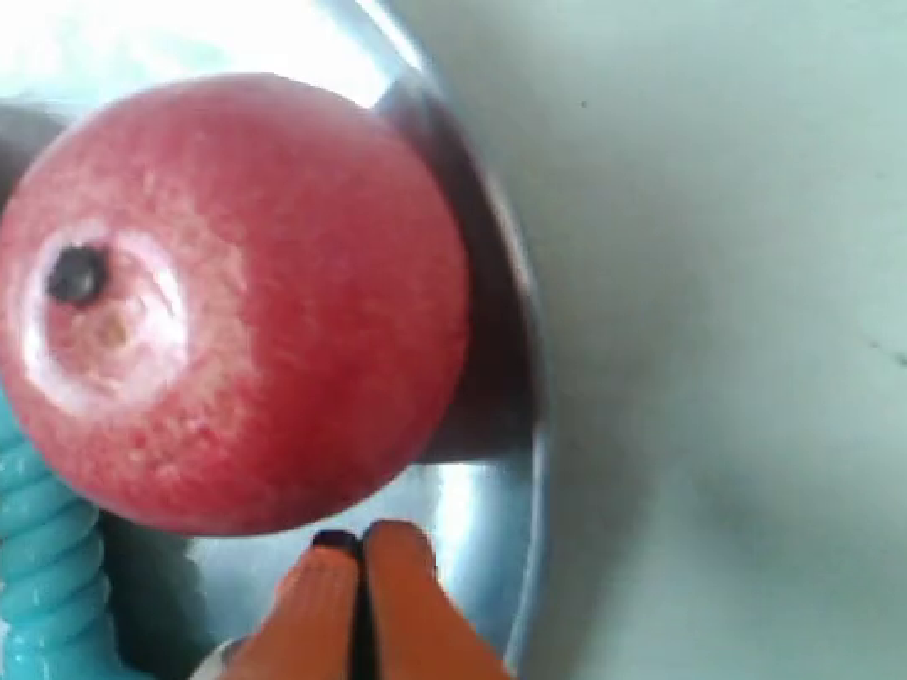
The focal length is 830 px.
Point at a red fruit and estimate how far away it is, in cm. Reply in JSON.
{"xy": [243, 354], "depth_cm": 10.8}
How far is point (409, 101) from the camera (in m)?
0.161
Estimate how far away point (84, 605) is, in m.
0.183
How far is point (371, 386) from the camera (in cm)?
11.5
